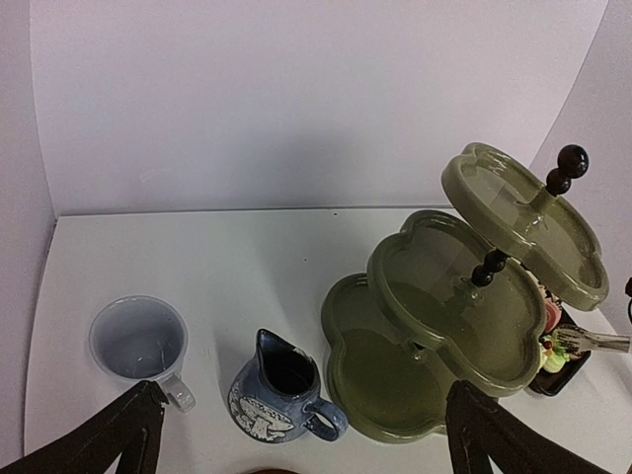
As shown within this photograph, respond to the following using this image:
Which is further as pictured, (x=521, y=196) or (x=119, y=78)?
(x=119, y=78)

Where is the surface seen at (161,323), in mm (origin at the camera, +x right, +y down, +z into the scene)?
(-133, 85, 283)

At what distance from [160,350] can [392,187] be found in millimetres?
524

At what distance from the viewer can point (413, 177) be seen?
0.66m

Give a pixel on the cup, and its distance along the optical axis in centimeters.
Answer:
[139,339], 28.8 centimeters

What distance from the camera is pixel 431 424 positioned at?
33.5 cm

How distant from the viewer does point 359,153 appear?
1.888ft

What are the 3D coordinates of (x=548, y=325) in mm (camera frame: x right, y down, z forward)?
(452, 175, 498)

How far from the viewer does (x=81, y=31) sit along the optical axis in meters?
0.29

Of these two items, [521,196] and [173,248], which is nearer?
[521,196]

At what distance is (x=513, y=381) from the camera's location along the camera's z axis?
0.25m

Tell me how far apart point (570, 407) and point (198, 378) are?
572 mm

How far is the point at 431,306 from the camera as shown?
0.30m

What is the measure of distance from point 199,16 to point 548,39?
67.8 cm

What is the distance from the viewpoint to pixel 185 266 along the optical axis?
44.1 cm

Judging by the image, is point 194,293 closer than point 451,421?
No

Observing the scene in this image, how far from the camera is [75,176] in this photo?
42.1 centimetres

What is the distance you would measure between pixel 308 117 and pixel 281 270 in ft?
0.77
